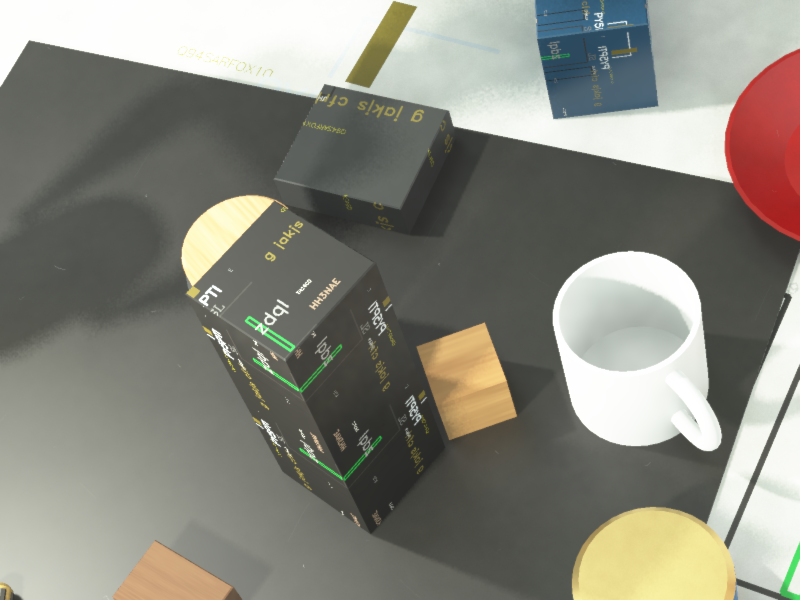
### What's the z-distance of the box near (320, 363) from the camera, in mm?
883 millimeters

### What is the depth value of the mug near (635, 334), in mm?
1050 millimeters

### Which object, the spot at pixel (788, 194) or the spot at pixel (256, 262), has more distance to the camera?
the spot at pixel (788, 194)

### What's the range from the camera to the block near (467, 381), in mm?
1011 millimeters

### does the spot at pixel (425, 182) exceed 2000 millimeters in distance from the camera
no

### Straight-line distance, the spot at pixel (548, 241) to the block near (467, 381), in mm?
133 millimeters

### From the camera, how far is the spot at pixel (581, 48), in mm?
1096 millimeters

